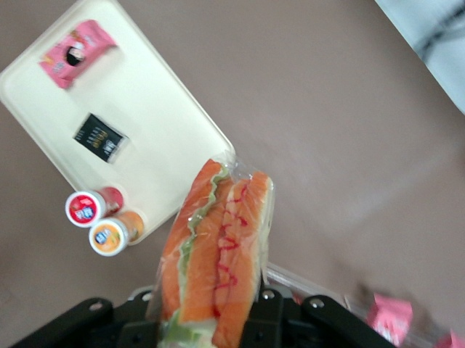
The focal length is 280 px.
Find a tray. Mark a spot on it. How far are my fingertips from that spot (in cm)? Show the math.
Where the fingertips would meet: pixel (218, 270), depth ≈ 15.5 cm
Tray: pixel (129, 87), depth ≈ 48.1 cm
Forward = object depth - fingertip depth = 48.1 - 15.5 = 32.6 cm
Right of the fingertips ≈ -17.3 cm
Down from the fingertips ≈ -20.4 cm
Straight-line distance = sqrt(forward^2 + right^2 + down^2) = sqrt(32.6^2 + (-17.3)^2 + (-20.4)^2) = 42.2 cm
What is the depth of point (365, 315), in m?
0.48
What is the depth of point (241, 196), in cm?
15.6
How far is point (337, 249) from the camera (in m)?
0.48
